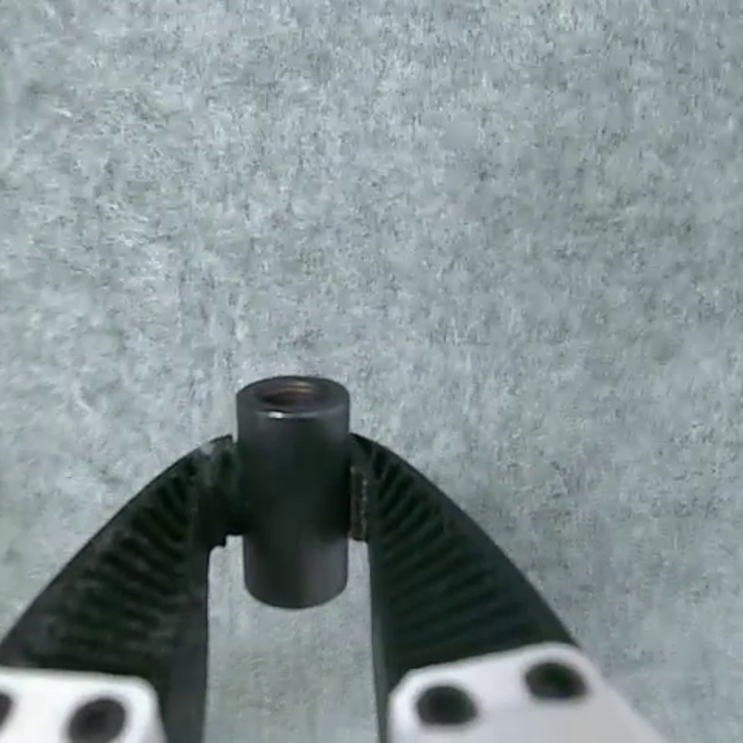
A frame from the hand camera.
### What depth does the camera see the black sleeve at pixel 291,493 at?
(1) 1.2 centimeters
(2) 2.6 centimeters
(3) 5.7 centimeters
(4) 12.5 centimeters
4

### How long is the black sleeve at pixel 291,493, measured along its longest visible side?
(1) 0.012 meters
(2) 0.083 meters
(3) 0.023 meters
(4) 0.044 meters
4

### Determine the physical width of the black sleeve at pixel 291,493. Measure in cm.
2.0 centimeters.

